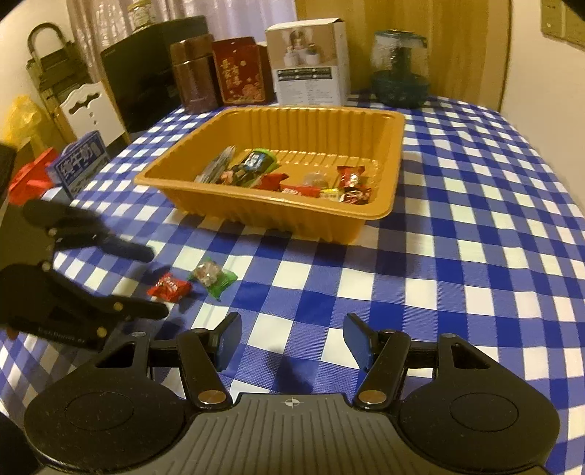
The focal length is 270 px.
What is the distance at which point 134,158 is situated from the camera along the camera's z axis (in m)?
0.453

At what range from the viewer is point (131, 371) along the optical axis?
6.0 centimetres

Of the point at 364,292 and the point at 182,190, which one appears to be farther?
the point at 182,190

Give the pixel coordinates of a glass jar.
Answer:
[400, 69]

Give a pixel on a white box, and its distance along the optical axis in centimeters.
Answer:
[311, 62], 42.1 centimeters

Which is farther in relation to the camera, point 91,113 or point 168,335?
point 91,113

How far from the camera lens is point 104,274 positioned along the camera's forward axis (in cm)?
25.9

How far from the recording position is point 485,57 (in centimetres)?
38.9

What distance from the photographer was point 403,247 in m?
0.238

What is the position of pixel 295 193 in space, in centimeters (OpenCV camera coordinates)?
(0.4, -5.9, 26.6)

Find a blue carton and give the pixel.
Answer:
(82, 164)

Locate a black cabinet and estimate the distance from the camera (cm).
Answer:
(146, 62), 63.9 cm

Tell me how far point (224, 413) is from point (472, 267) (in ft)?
0.795

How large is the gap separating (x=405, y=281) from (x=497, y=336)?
0.094 meters

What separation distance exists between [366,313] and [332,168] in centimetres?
20.7

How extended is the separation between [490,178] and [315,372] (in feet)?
1.114

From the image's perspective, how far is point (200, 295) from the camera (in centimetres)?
23.2

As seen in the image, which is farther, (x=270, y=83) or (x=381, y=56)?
(x=270, y=83)

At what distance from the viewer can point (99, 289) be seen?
0.807ft

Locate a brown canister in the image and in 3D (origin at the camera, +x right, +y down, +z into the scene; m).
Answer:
(194, 79), at (-0.224, -0.398, 0.504)

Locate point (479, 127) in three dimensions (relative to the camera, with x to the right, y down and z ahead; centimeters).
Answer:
(37.1, -24.9, 40.5)

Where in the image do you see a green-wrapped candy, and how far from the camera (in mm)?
(213, 277), 229 mm

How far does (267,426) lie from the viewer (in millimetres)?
48
